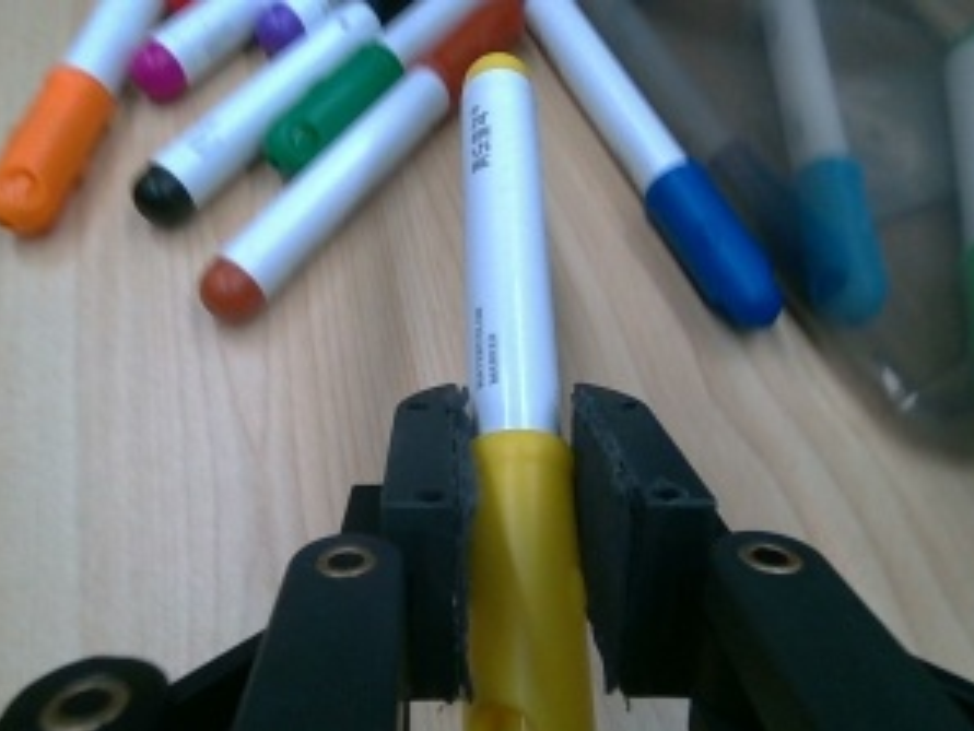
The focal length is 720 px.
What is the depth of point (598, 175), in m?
0.203
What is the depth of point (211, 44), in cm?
20.3
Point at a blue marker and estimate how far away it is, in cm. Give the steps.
Location: (723, 260)
Edge pixels: (630, 177), (678, 143)
Size in the image = sqrt((678 - 630)^2 + (177 - 143)^2) = 59 px
Physical size: about 1.5 cm
Depth = focal length * physical size / size in the image = 720 * 1.5 / 59 = 18.3 cm
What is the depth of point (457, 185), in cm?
19.8
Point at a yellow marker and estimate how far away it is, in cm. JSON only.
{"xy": [529, 716], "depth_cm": 8.2}
